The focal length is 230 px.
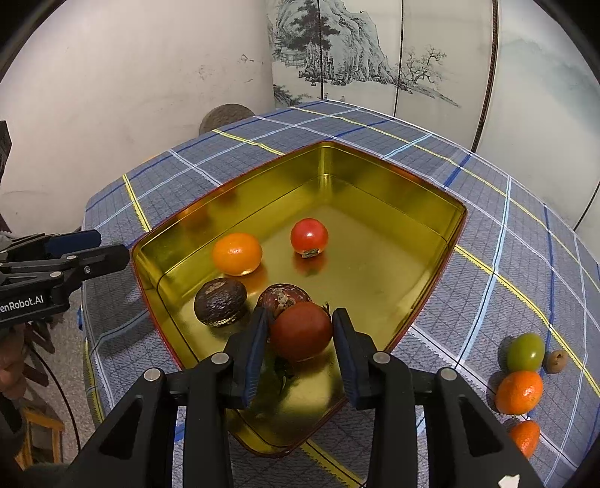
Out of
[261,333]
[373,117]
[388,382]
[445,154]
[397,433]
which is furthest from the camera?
[373,117]

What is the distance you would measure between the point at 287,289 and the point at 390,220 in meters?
0.139

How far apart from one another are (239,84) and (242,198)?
165.4cm

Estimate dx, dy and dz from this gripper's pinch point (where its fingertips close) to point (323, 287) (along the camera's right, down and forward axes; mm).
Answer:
(19, -11, 49)

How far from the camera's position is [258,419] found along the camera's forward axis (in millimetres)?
116

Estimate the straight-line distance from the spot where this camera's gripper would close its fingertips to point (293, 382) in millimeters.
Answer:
46

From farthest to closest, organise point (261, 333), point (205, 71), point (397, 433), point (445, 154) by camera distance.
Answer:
point (205, 71) > point (445, 154) > point (261, 333) > point (397, 433)

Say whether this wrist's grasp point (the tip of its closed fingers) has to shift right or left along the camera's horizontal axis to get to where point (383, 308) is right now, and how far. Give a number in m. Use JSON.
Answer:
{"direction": "right", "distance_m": 0.064}

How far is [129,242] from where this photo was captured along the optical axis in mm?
224

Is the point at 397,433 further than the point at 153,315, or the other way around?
the point at 153,315

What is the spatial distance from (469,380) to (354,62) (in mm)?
1339

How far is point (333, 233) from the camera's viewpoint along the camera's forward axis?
0.703 feet

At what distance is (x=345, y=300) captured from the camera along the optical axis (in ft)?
0.558

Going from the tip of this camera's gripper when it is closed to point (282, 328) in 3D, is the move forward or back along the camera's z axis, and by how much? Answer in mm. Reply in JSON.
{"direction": "back", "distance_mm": 19}

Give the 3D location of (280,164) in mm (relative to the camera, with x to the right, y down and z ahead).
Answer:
(-17, -91, 221)

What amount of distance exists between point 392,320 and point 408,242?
0.085 m

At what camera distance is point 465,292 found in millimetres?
164

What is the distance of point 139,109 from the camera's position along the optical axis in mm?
978

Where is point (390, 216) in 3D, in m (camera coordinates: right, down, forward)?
(0.097, -0.040, 0.226)

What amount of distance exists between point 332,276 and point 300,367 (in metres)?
0.077

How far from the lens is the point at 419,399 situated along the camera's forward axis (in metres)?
0.062

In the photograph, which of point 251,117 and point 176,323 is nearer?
point 176,323

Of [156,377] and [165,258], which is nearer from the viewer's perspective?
[156,377]

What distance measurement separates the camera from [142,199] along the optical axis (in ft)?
0.923

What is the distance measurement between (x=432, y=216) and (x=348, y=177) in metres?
0.106

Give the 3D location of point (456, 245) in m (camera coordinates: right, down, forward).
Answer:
(0.164, -0.009, 0.199)

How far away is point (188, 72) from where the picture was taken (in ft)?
3.371
